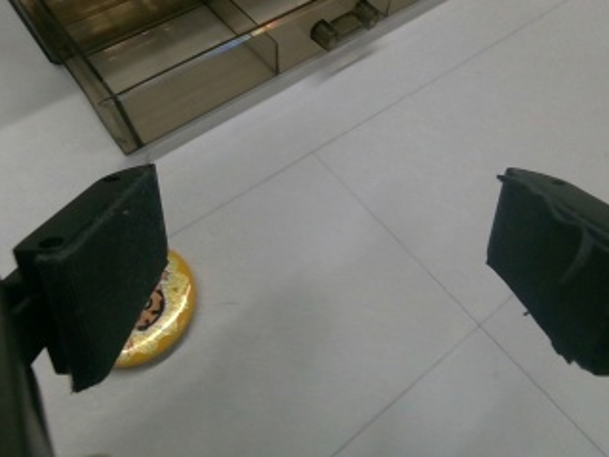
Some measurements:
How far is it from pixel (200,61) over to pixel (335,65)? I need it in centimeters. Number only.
7.2

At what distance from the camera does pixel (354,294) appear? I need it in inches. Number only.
5.7

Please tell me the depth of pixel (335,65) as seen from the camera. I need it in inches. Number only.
7.9

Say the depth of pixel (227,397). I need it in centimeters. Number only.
12.8

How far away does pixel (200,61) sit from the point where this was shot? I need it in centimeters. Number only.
15.8

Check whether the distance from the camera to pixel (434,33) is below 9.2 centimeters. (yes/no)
No.

